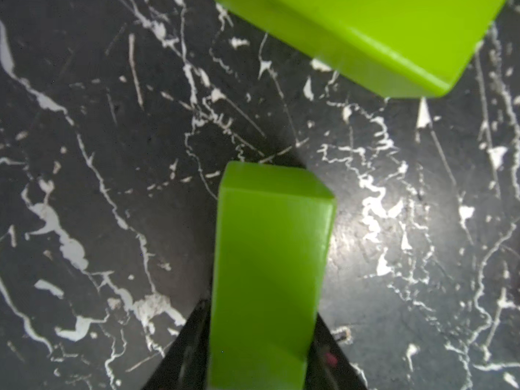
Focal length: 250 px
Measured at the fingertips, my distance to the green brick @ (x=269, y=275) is 1.5 in.
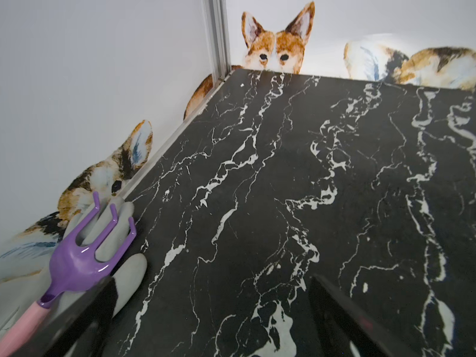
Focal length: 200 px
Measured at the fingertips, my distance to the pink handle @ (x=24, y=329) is 8.2 in.
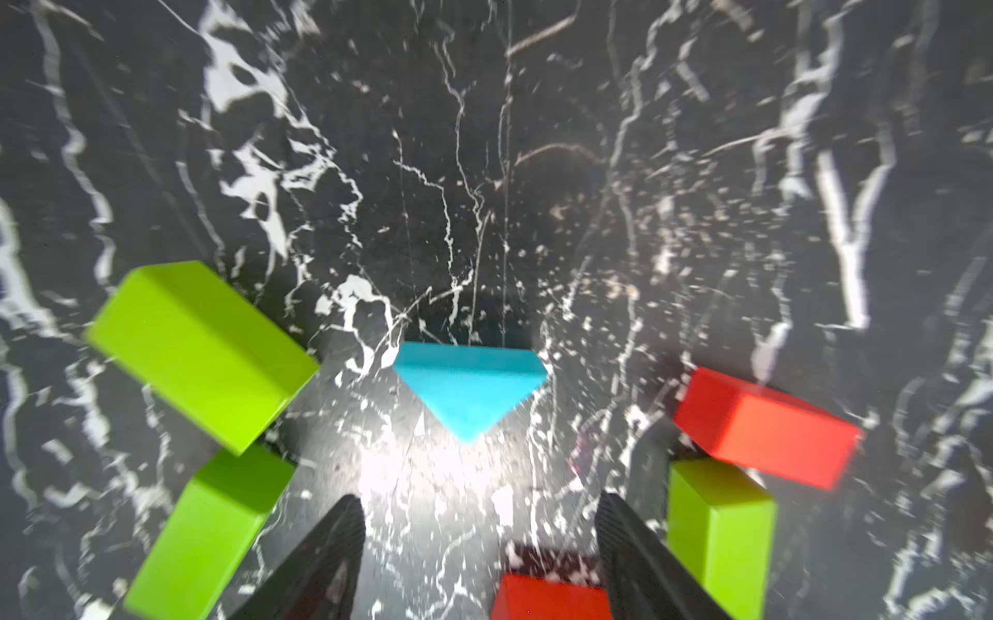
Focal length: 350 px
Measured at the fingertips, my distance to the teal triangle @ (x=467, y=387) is 1.5 in.
